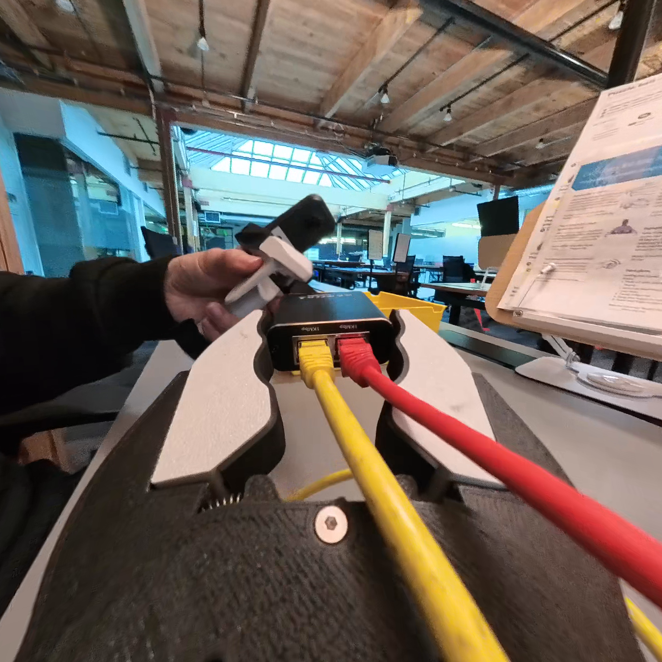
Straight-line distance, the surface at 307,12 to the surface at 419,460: 4.535 m.
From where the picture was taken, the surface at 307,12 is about 2.987 m away.
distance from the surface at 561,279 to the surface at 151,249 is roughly 1.314 m
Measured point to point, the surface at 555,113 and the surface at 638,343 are 6.809 m apart.
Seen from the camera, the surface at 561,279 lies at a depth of 0.409 m.
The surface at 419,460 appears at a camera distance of 0.066 m.
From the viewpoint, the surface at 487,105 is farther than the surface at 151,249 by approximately 3.466 m.
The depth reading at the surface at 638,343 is 0.312 m.
